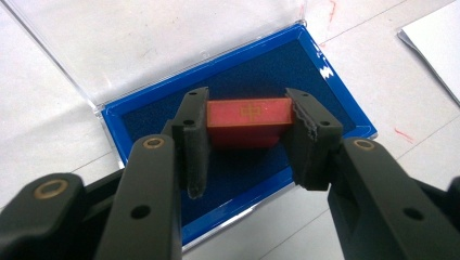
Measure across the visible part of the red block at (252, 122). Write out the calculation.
Real size ≈ 3.0 cm
Edge pixels: (207, 125), (291, 121)
Size in the image = √((291 − 207)² + (125 − 121)²) = 84 px
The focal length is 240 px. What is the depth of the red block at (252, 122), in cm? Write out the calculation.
Depth = focal length × real size ÷ size in the image = 240 × 3.0 ÷ 84 = 8.6 cm
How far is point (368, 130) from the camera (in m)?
0.14
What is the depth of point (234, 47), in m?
0.16
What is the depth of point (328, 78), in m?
0.14
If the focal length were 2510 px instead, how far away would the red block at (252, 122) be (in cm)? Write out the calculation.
Depth = focal length × real size ÷ size in the image = 2510 × 3.0 ÷ 84 = 89.6 cm
